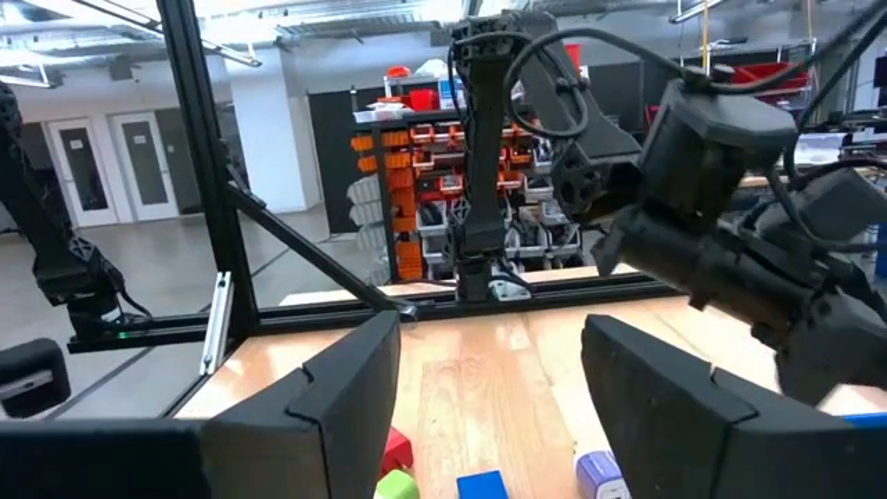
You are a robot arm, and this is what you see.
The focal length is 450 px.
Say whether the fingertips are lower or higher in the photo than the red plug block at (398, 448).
In the photo, the fingertips appear higher than the red plug block at (398, 448).
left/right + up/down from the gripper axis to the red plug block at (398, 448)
Move the gripper 5.1 cm left and 23.1 cm down.
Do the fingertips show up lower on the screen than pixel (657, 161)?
Yes.
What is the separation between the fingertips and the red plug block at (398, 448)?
30.7 cm in a straight line.
